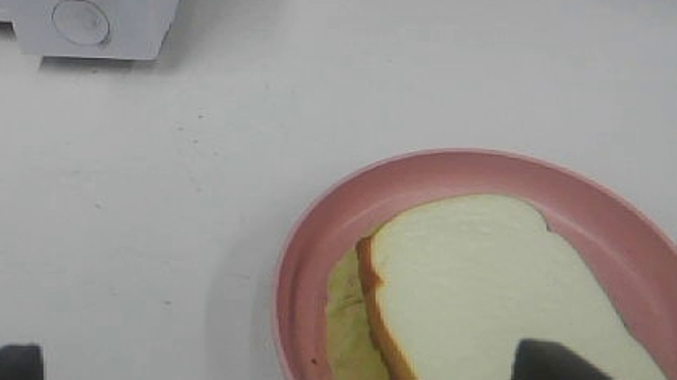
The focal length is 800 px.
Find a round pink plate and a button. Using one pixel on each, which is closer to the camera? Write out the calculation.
Round pink plate: at (656, 293), depth ≈ 41.0 cm
Button: at (79, 21), depth ≈ 51.3 cm
Depths: 41.0 < 51.3
Answer: round pink plate
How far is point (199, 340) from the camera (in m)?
0.408
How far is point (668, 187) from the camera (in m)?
0.472
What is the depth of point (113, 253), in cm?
44.6
